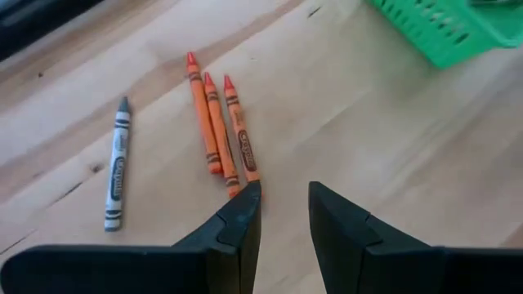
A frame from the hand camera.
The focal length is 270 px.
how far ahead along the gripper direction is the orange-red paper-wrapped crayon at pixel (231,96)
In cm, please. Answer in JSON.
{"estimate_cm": 9.1}
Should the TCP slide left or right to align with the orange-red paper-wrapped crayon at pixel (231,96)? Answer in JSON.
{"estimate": "left"}
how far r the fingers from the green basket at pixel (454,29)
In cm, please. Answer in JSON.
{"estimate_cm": 15.1}
